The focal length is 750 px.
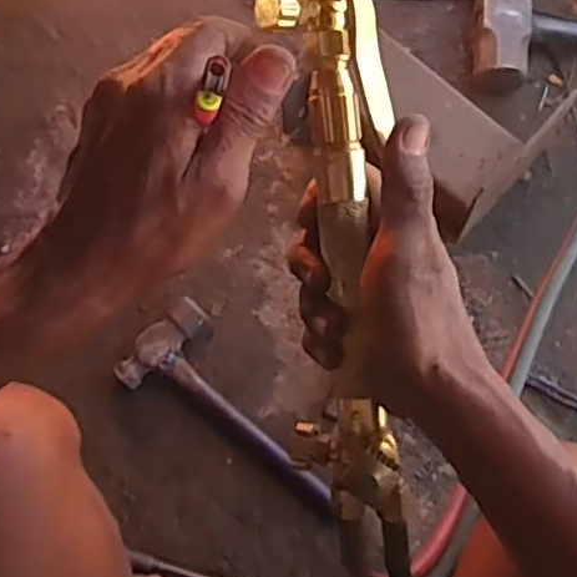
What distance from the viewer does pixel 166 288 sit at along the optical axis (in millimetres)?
802

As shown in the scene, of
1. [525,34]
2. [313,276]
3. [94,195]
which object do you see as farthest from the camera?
[525,34]

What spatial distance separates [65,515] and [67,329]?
15.1 centimetres

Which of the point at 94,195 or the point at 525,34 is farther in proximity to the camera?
the point at 525,34

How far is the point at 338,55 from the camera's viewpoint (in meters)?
0.36

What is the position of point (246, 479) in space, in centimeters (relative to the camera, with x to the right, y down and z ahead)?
(-3.9, 17.7, 74.7)

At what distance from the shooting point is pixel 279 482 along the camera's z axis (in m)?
0.74

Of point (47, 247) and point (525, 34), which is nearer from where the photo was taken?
point (47, 247)

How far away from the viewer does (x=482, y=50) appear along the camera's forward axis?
820 mm

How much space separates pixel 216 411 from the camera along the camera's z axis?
756 mm

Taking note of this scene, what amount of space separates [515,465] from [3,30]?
0.87 m

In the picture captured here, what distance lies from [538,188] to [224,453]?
1.436ft

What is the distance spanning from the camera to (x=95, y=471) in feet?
2.50

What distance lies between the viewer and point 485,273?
786mm

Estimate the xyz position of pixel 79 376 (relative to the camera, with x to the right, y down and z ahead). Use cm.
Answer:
(-21.4, 8.7, 80.1)

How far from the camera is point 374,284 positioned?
338 millimetres

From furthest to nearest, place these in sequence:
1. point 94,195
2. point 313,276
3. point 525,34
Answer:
point 525,34 → point 313,276 → point 94,195

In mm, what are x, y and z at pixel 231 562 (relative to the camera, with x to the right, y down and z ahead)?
(-50, 244, 728)

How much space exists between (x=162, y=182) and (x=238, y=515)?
19.65 inches

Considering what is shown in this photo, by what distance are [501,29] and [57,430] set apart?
63.7 centimetres

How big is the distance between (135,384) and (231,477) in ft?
0.43

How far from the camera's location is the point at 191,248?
322 mm
